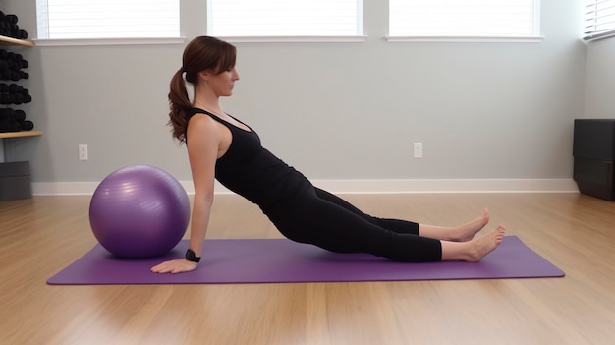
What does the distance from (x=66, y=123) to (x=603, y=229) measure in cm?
351

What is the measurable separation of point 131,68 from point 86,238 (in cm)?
179

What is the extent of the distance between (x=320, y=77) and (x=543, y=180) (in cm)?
175

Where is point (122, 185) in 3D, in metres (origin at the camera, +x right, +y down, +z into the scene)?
(-0.69, 0.05, 2.28)

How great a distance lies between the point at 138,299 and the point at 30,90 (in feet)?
9.85

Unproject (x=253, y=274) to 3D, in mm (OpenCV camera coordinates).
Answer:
(-187, 357, 2137)

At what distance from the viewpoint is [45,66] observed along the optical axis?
4320 mm

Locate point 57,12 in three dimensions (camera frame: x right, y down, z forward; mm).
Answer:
(-1778, -1139, 4348)

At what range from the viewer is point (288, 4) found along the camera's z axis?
4.32 meters

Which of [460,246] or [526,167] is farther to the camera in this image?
[526,167]

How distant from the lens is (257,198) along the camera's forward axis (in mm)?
2188

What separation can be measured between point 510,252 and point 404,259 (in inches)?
19.7

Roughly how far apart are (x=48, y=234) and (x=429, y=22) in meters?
2.87

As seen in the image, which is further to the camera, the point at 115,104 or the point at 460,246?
the point at 115,104

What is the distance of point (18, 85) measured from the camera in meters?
4.27

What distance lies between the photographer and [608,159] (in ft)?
12.5

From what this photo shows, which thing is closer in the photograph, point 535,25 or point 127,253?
point 127,253

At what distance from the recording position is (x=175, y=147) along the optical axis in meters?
4.34

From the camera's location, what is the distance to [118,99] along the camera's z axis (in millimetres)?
4316

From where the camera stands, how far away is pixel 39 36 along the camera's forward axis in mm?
4312

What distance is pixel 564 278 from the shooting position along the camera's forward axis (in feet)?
6.84
